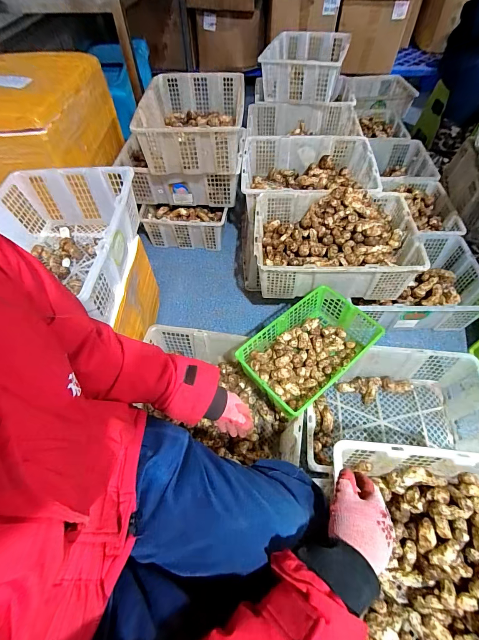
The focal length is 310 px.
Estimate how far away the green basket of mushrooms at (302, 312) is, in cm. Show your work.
Edges: (260, 389), (354, 304)
Actual size: about 33.1 cm
Size in pixels = sqrt((354 - 260)^2 + (389 - 304)^2) = 127 px
Distance = focal length * actual size / size in pixels = 310 * 33.1 / 127 = 80.8 cm
